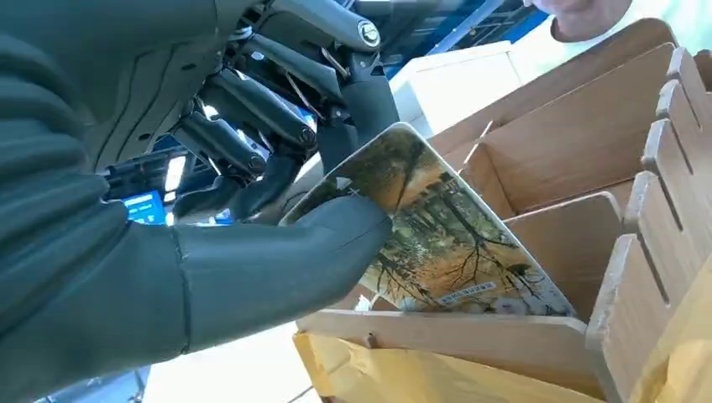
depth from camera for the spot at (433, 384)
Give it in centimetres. About 13.2 cm from the camera.
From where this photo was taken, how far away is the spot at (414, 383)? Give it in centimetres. The camera is 14.3 cm from the spot at (414, 383).
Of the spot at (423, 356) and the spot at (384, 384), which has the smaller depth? I'd say the spot at (423, 356).
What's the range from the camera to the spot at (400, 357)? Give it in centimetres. The spot at (400, 357) sits about 14.6 cm away.
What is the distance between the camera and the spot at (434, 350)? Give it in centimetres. 12.7 cm from the camera.
